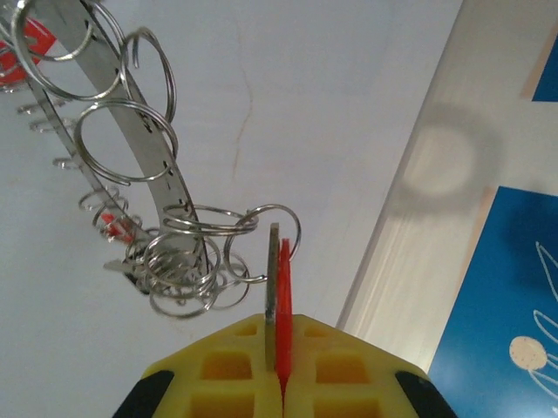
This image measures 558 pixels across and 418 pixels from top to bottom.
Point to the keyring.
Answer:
(145, 131)

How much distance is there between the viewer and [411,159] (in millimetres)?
541

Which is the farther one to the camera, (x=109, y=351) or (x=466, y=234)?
(x=466, y=234)

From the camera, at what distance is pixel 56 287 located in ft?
0.75

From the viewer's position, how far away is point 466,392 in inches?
16.37

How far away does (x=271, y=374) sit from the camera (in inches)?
2.45

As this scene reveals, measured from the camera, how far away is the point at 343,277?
48.6cm

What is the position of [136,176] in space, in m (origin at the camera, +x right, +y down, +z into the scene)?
(-0.102, -0.024, 0.247)

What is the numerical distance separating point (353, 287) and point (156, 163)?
14.95 inches

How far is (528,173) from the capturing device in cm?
43.8

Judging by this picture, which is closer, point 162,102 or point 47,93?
point 47,93

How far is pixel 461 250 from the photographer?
0.46 meters

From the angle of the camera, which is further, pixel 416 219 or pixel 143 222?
pixel 416 219

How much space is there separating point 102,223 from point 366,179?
0.33 meters

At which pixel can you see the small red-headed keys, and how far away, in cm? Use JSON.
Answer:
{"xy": [115, 228], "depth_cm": 24.4}

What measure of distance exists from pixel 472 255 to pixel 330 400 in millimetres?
468

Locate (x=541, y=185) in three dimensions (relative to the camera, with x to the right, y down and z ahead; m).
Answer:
(0.332, -0.029, 0.426)

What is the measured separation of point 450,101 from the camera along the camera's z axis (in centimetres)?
52.8

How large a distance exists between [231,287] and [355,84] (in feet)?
0.87
